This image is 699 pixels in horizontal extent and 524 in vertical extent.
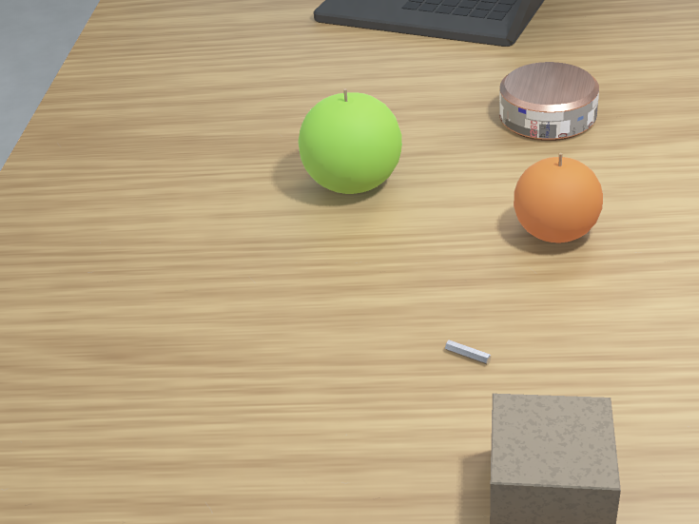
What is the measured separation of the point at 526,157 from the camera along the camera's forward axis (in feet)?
2.696

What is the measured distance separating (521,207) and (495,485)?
262 mm

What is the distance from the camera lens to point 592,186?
696 mm

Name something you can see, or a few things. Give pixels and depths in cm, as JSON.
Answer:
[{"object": "box", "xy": [553, 469], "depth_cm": 50.5}, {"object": "can", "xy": [549, 101], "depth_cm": 82.2}]

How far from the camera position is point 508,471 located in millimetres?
506

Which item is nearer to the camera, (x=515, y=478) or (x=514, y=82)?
(x=515, y=478)

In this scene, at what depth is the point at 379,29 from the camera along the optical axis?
103.0 centimetres

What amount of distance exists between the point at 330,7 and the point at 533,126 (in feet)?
1.091

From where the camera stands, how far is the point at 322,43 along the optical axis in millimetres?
1020

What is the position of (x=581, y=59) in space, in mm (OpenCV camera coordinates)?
(225, -196, 948)

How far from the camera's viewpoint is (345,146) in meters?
0.749

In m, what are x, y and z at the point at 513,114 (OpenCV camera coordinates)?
(0.140, -0.126, 0.838)

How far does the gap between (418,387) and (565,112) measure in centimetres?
31.2

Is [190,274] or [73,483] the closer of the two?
[73,483]

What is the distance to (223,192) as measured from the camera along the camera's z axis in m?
0.817

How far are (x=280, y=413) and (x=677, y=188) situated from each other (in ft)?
1.217

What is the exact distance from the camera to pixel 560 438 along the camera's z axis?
20.46 inches

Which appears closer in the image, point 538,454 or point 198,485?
point 538,454
